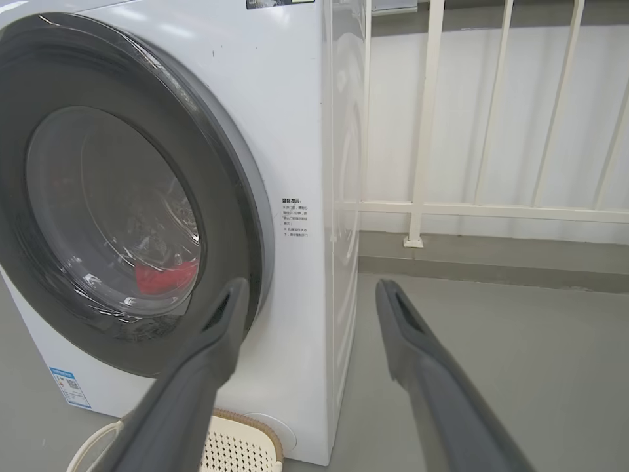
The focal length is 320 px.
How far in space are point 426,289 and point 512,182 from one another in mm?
540

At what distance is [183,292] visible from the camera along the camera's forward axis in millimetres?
498

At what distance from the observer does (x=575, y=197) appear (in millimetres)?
1228

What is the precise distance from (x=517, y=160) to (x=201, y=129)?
4.188 ft

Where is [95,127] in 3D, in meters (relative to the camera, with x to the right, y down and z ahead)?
(-0.303, -0.150, 0.438)

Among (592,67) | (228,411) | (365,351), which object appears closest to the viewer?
(228,411)

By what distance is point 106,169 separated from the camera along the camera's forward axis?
487mm

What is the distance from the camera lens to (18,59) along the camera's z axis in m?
0.344

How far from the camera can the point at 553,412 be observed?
2.206ft

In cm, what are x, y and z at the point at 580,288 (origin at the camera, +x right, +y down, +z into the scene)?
(92.6, 18.1, 112.4)

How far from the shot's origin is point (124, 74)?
1.062ft

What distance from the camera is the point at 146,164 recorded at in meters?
0.465

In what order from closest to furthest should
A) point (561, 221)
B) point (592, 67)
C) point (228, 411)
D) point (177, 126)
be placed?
1. point (177, 126)
2. point (228, 411)
3. point (592, 67)
4. point (561, 221)

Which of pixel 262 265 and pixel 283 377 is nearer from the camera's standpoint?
pixel 262 265

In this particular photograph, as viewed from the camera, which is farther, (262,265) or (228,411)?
(228,411)

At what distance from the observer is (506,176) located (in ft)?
4.164

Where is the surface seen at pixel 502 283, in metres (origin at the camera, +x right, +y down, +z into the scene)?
(0.686, 0.175, 1.187)

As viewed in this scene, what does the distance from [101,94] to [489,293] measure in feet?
3.953

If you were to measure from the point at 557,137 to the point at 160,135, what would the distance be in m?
1.347

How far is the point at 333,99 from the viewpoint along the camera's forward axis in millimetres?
378

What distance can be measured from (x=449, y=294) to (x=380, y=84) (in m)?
0.811

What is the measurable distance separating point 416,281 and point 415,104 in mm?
658

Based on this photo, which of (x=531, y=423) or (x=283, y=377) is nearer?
(x=283, y=377)
